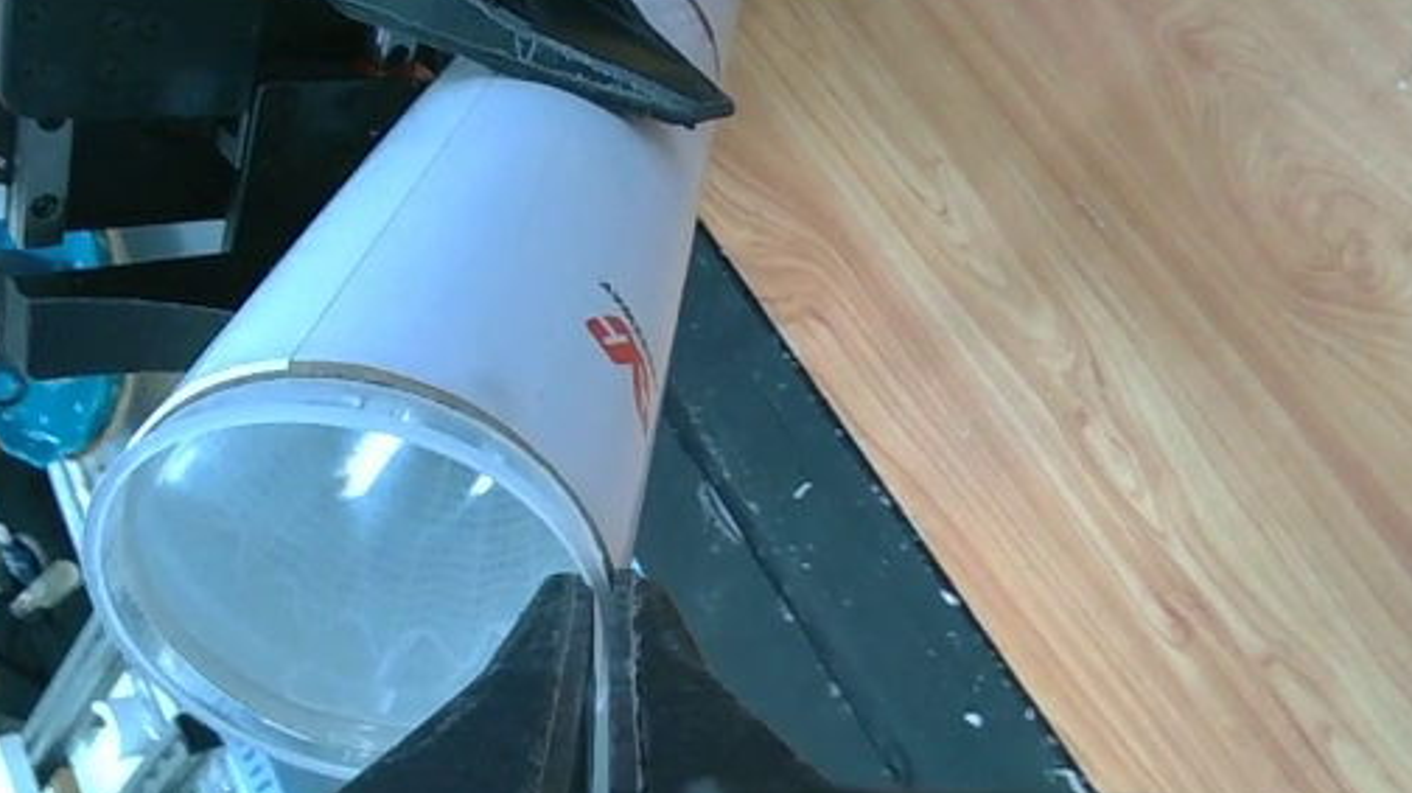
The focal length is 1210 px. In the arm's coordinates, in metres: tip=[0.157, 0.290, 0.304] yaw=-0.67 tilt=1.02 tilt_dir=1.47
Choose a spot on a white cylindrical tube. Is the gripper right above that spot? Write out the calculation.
White cylindrical tube: pixel (399, 410)
Spot straight below the gripper: (1226, 446)
Offset right in the picture ≈ -0.002 m
Offset up in the picture ≈ 0.024 m
Picture right, in the arm's axes = (cos(yaw), sin(yaw)) = (cos(-0.67), sin(-0.67)) = (0.784, -0.621)
Picture up, in the arm's axes = (-sin(yaw), cos(yaw)) = (0.621, 0.784)
Move = offset right * picture right + offset up * picture up = -0.002 * (0.784, -0.621) + 0.024 * (0.621, 0.784) = (0.013, 0.020) m
New position = tip + move = (0.157, 0.290) + (0.013, 0.020) = (0.170, 0.310) m
Distance to move = sqrt(0.013^2 + 0.020^2) = 0.024 m
Lined up (within 0.02 m)? 0.024 >= 0.02, so no
